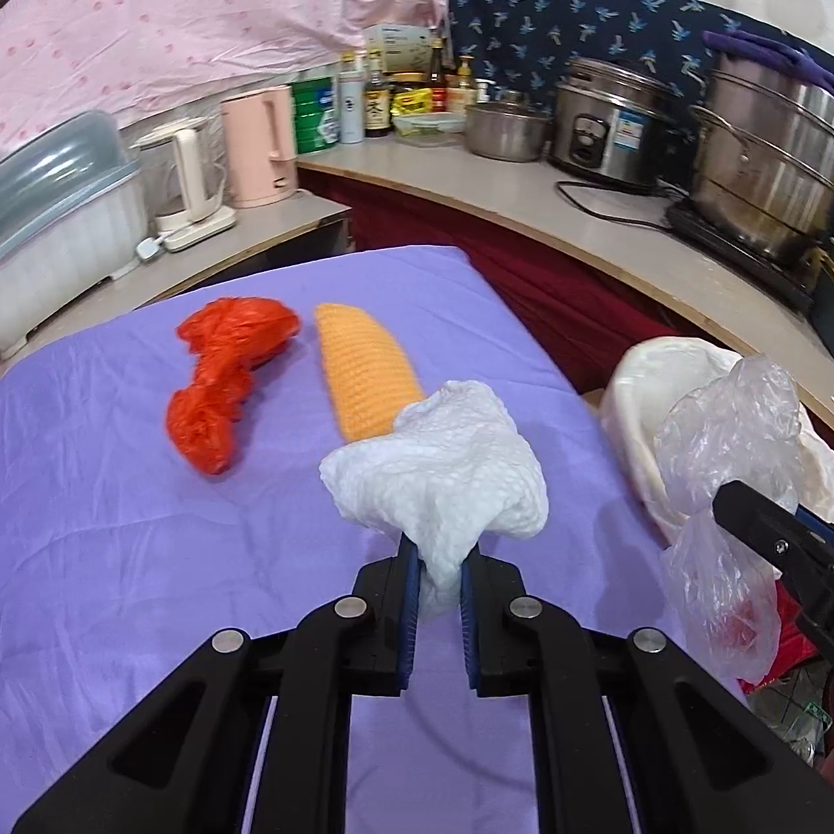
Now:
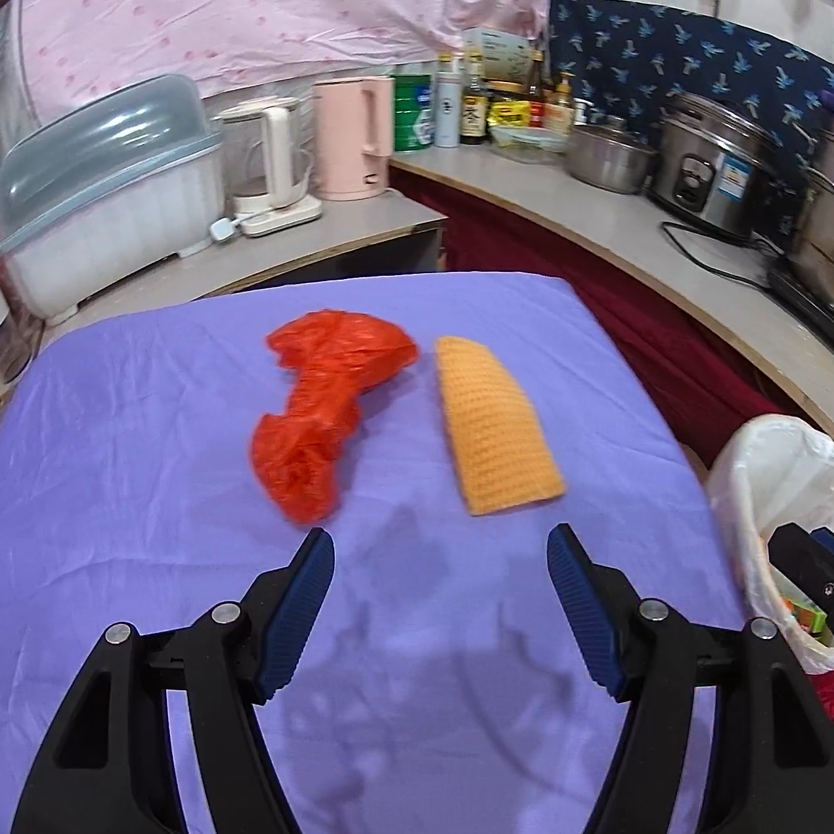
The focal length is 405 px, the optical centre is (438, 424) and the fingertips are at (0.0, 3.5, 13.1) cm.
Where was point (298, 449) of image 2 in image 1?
[198, 410]
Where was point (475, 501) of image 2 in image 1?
[350, 437]
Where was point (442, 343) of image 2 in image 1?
[320, 310]
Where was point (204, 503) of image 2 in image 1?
[136, 473]
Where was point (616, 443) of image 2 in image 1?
[497, 378]
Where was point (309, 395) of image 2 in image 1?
[204, 365]
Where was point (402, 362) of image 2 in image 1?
[286, 331]
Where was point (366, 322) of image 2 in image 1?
[252, 302]
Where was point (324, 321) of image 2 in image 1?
[219, 307]
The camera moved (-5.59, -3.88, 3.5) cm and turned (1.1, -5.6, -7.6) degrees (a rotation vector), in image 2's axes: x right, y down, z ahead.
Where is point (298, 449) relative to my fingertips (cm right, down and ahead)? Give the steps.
In image 1: (198, 410)
Lens distortion: too large to triangulate
Depth by eye ≈ 21.7 cm
Right of the camera ≈ -7.9 cm
Down from the camera ≈ 1.4 cm
Offset = (right, down, depth) - fingertips = (-7.9, 1.4, 21.7) - (0.0, 3.5, 13.1) = (-7.9, -2.1, 8.6) cm
Would closing now pinch that exact spot? no
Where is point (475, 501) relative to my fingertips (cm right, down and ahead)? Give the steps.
In image 1: (350, 437)
Lens distortion: small
Without the rotation = (350, 437) rotated by (-1.1, 5.6, 7.6) degrees = (389, 436)
Parallax in x = 389 - 475 = -86 px
Pixels from centre = 389 - 438 = -49 px
Depth = (focal length · move right - pixels from centre · move ahead) / parallax = (405 · (-5.59) - (-49) · 3.5) / (-86) = (-2263.95 - (-171.5)) / (-86) = -2092.45 / (-86) = 24.3 cm
Right of the camera = (x - centre x) · depth / focal length = (475 - 438) · 24.3 / 405 = 2.2 cm
Down from the camera = (y - centre y) · depth / focal length = (501 - 424) · 24.3 / 405 = 4.6 cm
Offset = (right, down, depth) - fingertips = (2.2, 4.6, 24.3) - (0.0, 3.5, 13.1) = (2.2, 1.1, 11.2) cm
Would closing now pinch that exact spot? no
